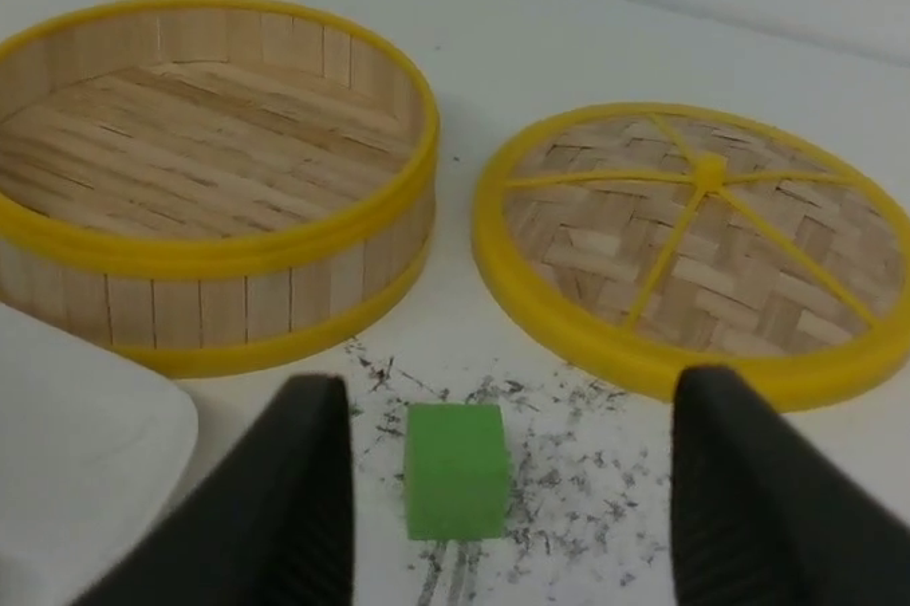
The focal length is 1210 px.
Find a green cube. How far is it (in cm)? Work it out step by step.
Pixel: (455, 433)
Edge pixels: (457, 404), (457, 539)
Apparent size = 539 - 404 = 135 px
Physical size ~ 4.8 cm
Distance = focal length * physical size / apparent size = 1210 * 4.8 / 135 = 43.0 cm
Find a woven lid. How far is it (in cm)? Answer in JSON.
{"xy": [686, 241], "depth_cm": 55.5}
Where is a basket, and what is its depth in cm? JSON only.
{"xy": [193, 134], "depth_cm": 60.9}
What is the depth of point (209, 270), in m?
0.475
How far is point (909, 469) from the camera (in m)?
0.493
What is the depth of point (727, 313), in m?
0.528
